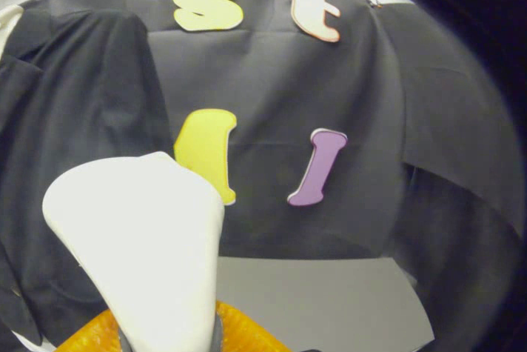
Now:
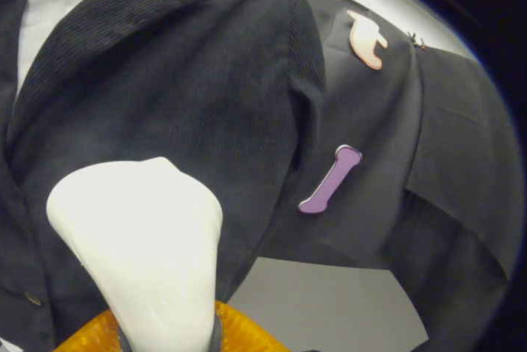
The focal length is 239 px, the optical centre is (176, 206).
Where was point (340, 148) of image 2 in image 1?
[314, 133]
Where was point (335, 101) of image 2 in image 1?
[296, 86]
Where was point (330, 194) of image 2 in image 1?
[322, 182]
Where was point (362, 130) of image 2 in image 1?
[338, 108]
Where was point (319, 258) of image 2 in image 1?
[329, 250]
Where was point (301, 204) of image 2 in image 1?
[290, 198]
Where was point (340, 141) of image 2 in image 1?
[314, 126]
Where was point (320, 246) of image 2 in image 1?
[326, 237]
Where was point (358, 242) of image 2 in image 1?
[367, 228]
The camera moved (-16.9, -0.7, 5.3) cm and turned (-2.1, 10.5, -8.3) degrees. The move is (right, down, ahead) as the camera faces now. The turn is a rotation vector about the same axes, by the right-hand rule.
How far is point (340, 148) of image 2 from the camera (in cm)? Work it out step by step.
In image 1: (314, 133)
Lens distortion: too large to triangulate
Estimated depth ~ 56.4 cm
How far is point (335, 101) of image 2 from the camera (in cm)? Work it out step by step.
In image 1: (296, 86)
Lens distortion: too large to triangulate
Estimated depth ~ 48.6 cm
